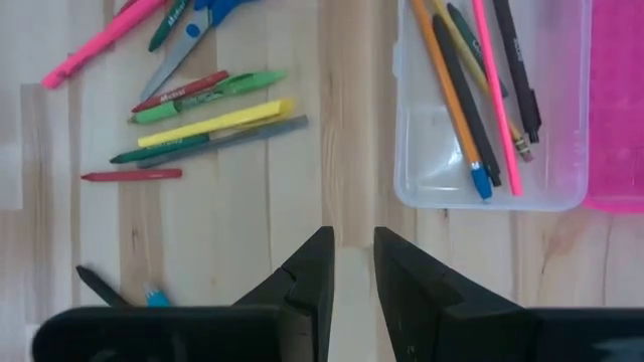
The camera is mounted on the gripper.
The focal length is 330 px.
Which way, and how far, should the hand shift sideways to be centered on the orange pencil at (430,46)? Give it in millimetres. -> 76 millimetres right
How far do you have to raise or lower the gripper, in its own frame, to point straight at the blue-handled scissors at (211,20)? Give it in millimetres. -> 88 millimetres up
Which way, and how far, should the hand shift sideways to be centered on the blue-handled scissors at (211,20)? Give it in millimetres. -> 104 millimetres left
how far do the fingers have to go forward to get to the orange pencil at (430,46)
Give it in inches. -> About 7.4 inches
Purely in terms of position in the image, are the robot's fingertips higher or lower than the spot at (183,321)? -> Higher
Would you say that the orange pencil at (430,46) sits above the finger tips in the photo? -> Yes
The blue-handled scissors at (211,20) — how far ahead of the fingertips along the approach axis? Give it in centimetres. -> About 20.8 centimetres
